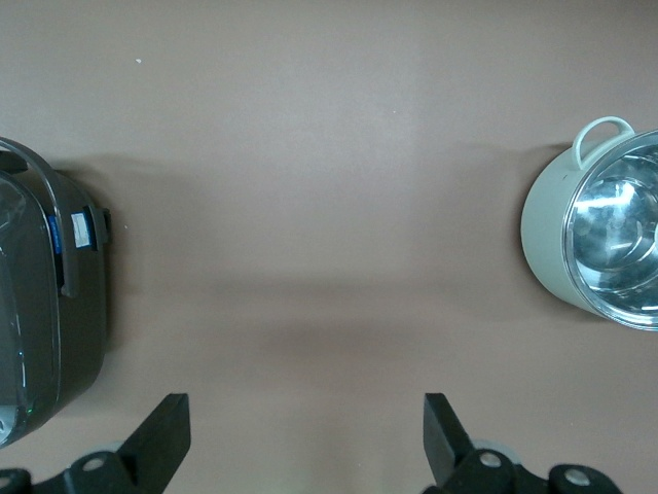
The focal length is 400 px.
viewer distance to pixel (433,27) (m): 0.56
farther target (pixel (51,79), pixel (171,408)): pixel (51,79)
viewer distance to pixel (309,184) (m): 0.60
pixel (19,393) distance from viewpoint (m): 0.46
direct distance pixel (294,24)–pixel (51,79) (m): 0.37
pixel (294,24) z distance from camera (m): 0.56
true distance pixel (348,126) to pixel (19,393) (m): 0.53
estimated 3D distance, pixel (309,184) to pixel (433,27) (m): 0.28
